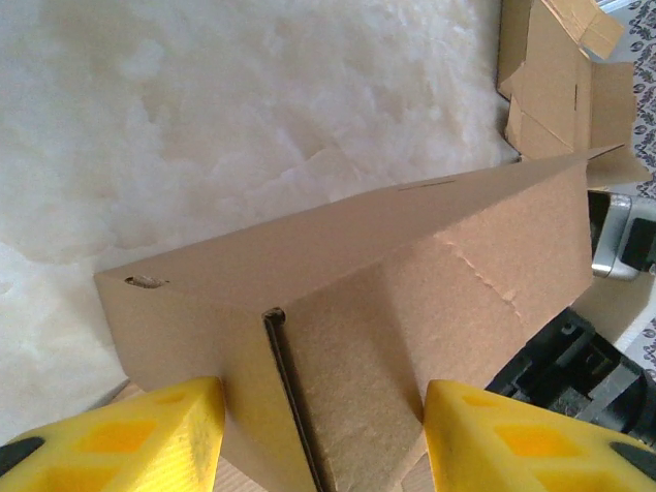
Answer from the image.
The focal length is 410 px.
Find the depth of the surface at (168, 249). [cm]
Answer:
About 20.4 cm
Is it the surface at (569, 355) or the surface at (311, 22) that's farther from the camera?
Answer:
The surface at (311, 22)
Depth reading at the surface at (51, 186) in cm?
Answer:
About 17.2 cm
Depth reading at the surface at (114, 306) in cm?
Answer:
About 16.4 cm
